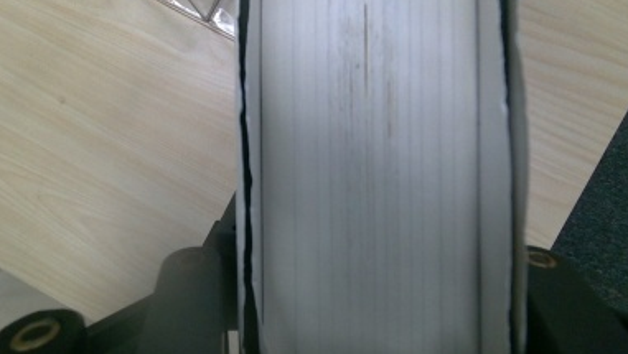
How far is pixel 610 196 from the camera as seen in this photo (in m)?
0.912

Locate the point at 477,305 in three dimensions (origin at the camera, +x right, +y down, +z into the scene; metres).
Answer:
(0.028, 0.022, 0.062)

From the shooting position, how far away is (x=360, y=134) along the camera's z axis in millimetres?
64

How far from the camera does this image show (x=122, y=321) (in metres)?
0.065

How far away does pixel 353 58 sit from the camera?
0.209ft

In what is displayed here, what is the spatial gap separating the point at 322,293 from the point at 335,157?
0.082ft

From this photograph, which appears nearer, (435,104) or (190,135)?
(435,104)

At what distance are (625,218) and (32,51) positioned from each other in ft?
3.985

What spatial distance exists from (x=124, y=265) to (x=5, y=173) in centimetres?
12.9

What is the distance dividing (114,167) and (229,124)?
0.103 metres

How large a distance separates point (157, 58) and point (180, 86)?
0.030 meters

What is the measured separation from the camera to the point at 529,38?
26.8 cm

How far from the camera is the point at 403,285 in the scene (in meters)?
0.064

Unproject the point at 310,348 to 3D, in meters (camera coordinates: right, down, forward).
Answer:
(-0.001, 0.031, 0.066)

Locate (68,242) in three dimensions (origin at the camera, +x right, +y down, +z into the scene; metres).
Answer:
(-0.205, 0.055, 0.294)

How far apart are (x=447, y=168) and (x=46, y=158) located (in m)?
0.338

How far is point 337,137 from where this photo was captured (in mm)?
64

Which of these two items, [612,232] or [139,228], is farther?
[612,232]

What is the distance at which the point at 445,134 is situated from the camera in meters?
0.062

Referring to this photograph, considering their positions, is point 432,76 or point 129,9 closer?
point 432,76

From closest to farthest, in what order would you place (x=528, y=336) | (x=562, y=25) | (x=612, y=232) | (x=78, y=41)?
(x=528, y=336)
(x=562, y=25)
(x=78, y=41)
(x=612, y=232)

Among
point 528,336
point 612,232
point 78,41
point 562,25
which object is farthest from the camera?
point 612,232

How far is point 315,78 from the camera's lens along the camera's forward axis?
64 mm
